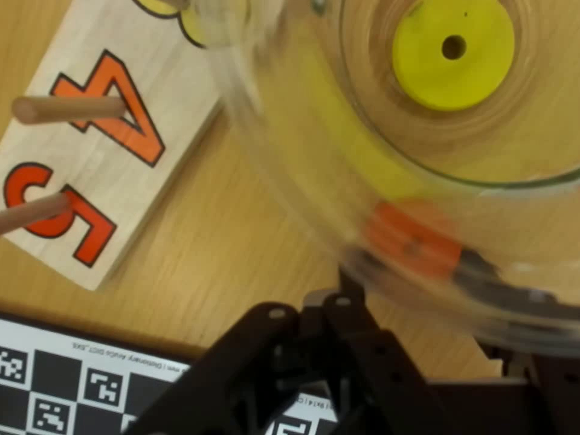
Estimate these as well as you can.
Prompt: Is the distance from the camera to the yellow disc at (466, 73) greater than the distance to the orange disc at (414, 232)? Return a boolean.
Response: False

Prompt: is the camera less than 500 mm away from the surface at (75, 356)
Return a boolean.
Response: True

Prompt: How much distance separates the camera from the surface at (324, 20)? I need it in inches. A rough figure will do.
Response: About 6 in.

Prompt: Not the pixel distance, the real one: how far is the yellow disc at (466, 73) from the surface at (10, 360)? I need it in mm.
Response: About 206 mm.

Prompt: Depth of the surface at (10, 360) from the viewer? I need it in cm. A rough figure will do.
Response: About 19 cm.

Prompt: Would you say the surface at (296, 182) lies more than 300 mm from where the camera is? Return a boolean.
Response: False

